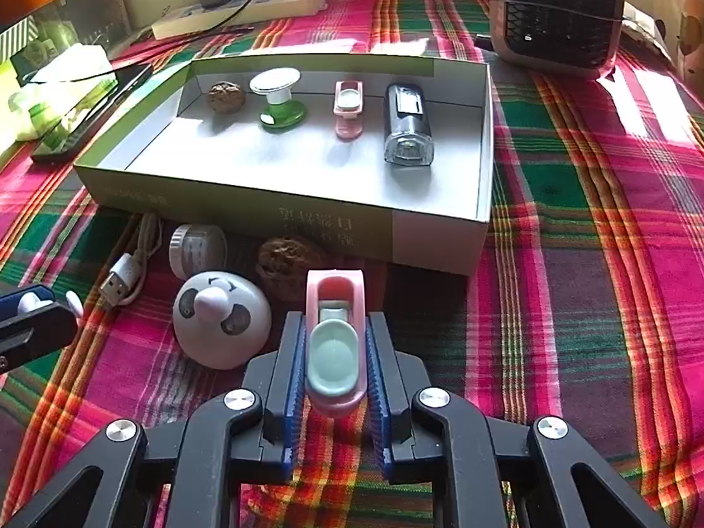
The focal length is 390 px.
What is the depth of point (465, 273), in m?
0.162
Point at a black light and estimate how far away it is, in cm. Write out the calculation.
Position in the image: (408, 125)
Edge pixels: (386, 125), (429, 125)
Apparent size = 429 − 386 = 43 px
Real size ≈ 2.4 cm
Depth = focal length × real size ÷ apparent size = 390 × 2.4 ÷ 43 = 21.8 cm
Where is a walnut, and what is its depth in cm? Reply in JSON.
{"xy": [290, 261], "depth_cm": 15.2}
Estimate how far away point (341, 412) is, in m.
0.100
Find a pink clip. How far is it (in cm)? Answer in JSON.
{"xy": [335, 308], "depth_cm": 11.9}
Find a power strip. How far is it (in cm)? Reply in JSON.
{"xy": [282, 6], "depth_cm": 43.9}
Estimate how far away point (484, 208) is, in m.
0.145
